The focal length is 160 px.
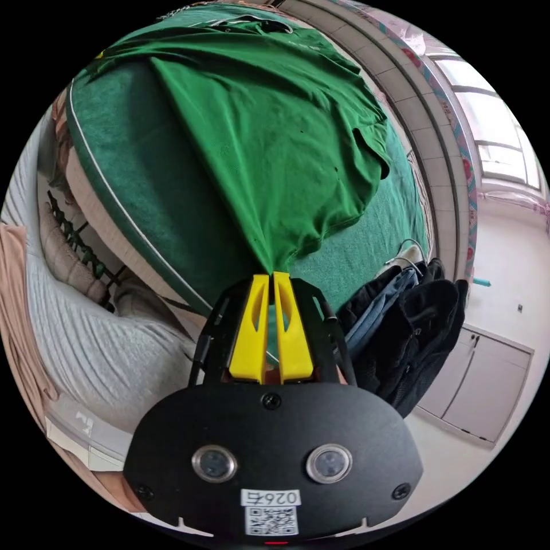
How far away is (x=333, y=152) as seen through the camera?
0.25m

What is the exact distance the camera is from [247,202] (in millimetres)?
191

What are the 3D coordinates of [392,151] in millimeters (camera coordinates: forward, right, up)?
(377, 412, 449)

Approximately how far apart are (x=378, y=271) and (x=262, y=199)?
391mm

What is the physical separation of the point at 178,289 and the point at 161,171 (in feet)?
0.52

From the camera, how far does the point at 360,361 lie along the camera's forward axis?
245mm

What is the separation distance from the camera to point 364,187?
27.6 cm

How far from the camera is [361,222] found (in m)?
0.34

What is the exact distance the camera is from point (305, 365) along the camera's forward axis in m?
0.06

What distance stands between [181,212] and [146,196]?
2.08 inches

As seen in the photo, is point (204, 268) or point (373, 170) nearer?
point (204, 268)

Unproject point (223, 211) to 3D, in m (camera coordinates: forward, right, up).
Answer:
(0.193, -0.069, 0.086)

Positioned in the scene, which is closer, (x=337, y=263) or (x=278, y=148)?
(x=278, y=148)

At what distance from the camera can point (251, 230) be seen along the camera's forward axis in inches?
7.42

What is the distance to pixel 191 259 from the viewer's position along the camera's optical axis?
0.19m

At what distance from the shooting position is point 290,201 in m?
0.24

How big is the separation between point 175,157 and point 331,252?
1.006 feet

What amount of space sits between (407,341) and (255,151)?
39.2 cm

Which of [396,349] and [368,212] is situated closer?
[396,349]

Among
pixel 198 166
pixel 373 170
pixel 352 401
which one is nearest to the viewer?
pixel 352 401

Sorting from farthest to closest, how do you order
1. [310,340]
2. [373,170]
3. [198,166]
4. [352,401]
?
[373,170]
[198,166]
[310,340]
[352,401]

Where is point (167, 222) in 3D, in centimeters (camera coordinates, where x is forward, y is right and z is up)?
(16.4, -13.5, 6.8)

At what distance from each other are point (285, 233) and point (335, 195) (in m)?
0.13
